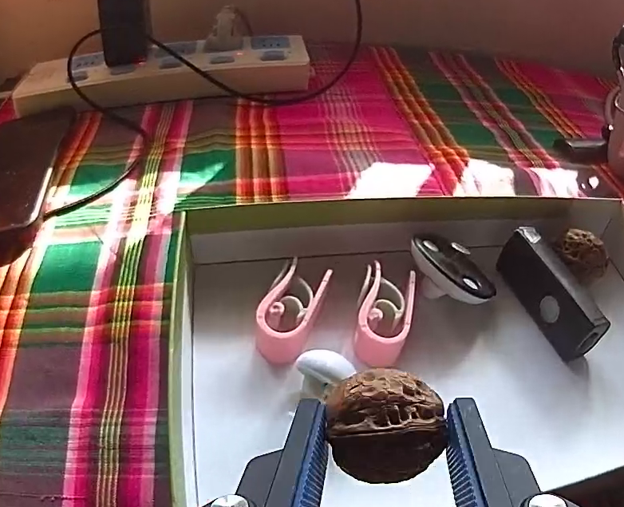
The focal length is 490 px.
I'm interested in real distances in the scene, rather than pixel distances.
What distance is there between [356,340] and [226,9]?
0.332 meters

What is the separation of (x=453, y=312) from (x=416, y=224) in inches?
1.86

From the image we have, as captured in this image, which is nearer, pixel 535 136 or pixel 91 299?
pixel 91 299

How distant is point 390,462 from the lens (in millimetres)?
106

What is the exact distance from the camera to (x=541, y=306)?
212 millimetres

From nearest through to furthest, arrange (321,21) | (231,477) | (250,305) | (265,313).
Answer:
(231,477)
(265,313)
(250,305)
(321,21)

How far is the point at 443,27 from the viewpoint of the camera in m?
0.479

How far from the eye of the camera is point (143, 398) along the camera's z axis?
0.189 meters

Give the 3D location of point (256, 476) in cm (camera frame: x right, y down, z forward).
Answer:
(-1.2, 4.3, 8.8)

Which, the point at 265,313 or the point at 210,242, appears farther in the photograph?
the point at 210,242

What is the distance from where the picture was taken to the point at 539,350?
20.8 cm

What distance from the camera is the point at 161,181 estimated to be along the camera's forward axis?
29.0 centimetres

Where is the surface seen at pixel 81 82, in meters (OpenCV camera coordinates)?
(-0.190, -0.139, 0.352)

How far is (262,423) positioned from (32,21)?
466 mm

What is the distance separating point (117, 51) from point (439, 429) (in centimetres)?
38.2

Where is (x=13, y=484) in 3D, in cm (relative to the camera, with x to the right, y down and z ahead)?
(-12.3, 8.7, 15.5)

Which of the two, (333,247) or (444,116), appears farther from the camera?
(444,116)

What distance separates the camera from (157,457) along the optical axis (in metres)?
0.169

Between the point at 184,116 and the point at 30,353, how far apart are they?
0.215m

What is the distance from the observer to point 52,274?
23.4 centimetres

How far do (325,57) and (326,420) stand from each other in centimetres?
40.4

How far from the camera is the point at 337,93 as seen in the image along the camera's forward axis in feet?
1.285

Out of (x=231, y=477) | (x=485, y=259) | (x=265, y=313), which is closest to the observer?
(x=231, y=477)
